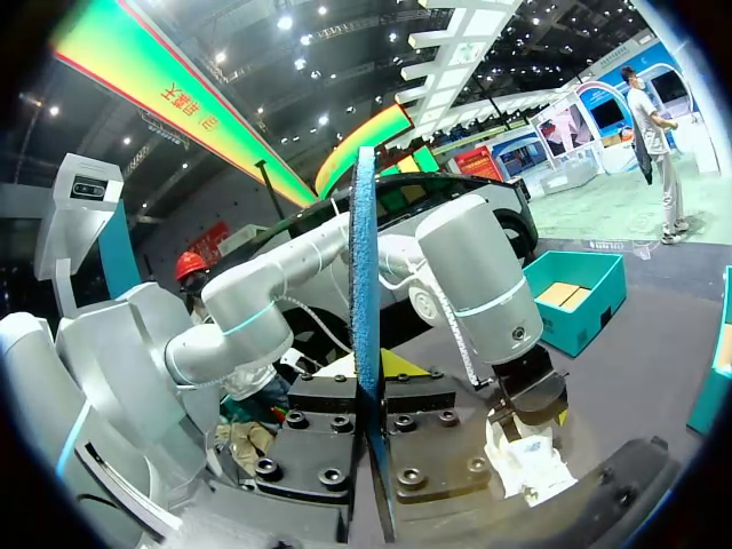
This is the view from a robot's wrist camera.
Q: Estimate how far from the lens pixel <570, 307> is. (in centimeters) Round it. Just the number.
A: 58
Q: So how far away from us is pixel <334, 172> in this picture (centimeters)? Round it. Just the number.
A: 647
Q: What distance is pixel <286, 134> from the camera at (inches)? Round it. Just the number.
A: 234
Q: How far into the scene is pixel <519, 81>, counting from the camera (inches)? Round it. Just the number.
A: 216
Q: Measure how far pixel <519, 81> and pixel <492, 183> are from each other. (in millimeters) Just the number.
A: 7099
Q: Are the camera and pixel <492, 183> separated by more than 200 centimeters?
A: yes
